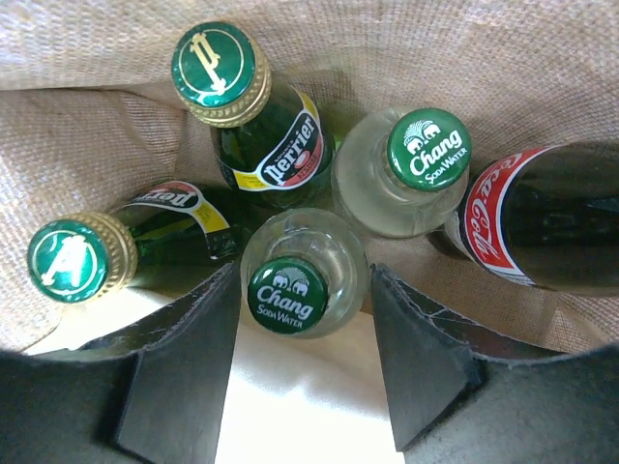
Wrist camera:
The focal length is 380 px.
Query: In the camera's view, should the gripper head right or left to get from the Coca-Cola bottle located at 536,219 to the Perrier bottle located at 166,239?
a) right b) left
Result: b
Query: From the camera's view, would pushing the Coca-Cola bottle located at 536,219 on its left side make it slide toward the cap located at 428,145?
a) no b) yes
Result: a
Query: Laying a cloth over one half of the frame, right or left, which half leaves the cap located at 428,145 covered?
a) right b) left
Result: a
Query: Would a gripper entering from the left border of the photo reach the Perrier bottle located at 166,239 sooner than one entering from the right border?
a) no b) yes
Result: b
